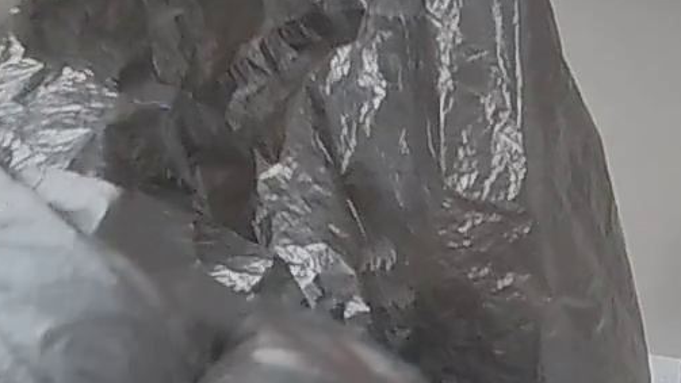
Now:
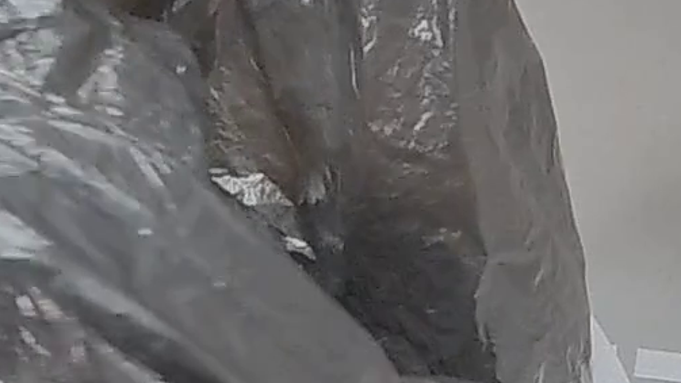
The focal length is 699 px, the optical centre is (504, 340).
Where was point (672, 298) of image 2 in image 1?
out of view
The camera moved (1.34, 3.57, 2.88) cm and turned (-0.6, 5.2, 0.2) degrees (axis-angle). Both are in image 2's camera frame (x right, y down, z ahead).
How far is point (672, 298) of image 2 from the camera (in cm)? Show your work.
Match in image 1: out of view, so can't triangulate
Depth by eye ~ 45.8 cm
